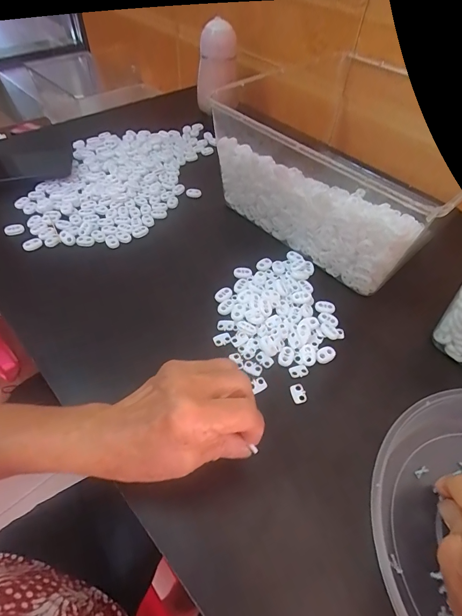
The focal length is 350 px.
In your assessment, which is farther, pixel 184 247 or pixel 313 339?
pixel 184 247

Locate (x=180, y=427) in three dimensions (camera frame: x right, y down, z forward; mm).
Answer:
(-30, 71, 206)

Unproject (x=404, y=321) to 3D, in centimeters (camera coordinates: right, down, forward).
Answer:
(20.9, 1.6, 41.6)

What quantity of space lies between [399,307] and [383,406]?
0.489 feet

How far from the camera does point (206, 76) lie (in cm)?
65.2

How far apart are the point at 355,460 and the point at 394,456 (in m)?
0.036

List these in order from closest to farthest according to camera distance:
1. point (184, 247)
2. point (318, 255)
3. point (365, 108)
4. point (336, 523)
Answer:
point (336, 523) → point (318, 255) → point (184, 247) → point (365, 108)

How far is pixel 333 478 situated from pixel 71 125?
77.1 centimetres

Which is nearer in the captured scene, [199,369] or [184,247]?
[199,369]

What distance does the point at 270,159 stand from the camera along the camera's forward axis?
0.435 metres

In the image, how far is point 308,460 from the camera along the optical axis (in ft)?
0.975

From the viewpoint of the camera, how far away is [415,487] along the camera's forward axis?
0.294 meters

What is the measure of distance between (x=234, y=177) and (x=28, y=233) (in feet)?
0.926

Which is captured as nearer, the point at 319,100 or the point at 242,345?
the point at 242,345

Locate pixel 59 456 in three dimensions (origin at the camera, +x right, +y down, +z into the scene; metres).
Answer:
(-0.110, 0.095, 0.222)

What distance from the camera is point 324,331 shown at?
0.376 meters

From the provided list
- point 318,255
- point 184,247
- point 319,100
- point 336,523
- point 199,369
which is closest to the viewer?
point 199,369

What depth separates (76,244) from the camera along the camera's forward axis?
455 mm

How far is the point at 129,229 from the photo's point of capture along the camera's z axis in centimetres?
46.8

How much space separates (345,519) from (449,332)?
0.692ft

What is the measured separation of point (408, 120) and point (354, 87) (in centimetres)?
11.0

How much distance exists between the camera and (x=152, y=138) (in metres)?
0.616

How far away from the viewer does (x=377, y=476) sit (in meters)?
0.257
